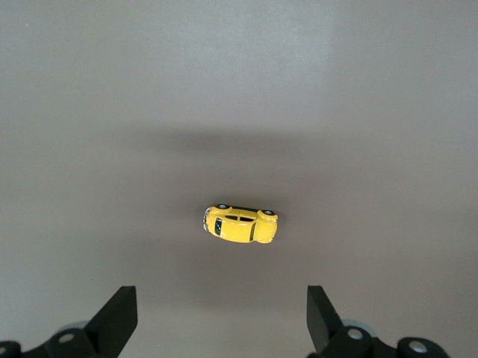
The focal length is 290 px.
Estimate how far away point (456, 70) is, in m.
0.374
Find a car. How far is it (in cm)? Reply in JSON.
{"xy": [240, 224], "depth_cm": 40.7}
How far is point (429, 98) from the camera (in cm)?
38.6
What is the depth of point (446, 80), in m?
0.378
